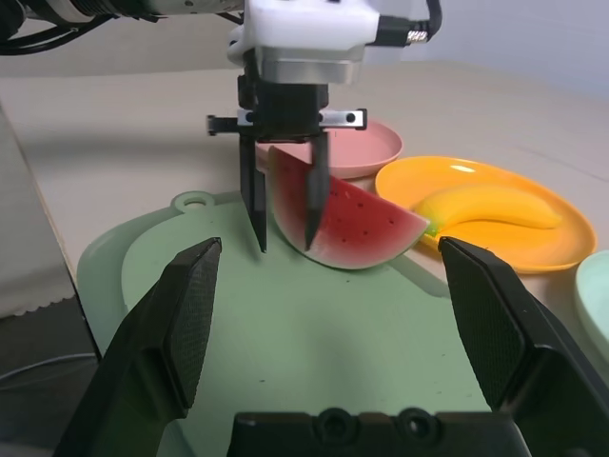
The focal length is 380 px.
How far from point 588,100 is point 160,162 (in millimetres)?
969

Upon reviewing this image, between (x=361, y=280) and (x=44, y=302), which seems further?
(x=44, y=302)

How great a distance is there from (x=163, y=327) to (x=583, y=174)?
564mm

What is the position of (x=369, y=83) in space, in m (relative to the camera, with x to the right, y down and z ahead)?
(0.144, -0.296, 0.765)

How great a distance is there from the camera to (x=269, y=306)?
0.773 ft

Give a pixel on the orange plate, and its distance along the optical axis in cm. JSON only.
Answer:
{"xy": [534, 249], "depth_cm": 31.1}

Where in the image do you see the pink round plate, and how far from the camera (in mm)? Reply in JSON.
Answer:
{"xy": [367, 147], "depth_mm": 455}

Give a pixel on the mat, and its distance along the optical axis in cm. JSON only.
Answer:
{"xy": [285, 351], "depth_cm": 20.8}

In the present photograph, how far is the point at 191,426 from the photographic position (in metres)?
0.168

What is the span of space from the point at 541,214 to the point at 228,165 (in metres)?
0.303

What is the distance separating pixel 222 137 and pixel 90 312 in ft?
0.953

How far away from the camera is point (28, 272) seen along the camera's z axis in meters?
1.042

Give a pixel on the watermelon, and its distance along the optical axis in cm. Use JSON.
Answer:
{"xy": [347, 221], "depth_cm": 25.9}

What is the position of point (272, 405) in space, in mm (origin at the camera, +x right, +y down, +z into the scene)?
(-13, 86, 181)

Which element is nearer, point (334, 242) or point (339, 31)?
point (339, 31)

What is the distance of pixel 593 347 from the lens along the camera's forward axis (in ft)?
0.763

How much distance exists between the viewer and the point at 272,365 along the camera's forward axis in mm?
200

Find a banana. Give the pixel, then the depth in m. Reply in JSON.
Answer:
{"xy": [489, 207], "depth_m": 0.328}

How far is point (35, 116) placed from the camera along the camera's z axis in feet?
1.476

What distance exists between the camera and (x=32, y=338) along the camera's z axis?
40.46 inches

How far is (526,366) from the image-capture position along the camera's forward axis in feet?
0.257

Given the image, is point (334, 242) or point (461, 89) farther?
point (461, 89)
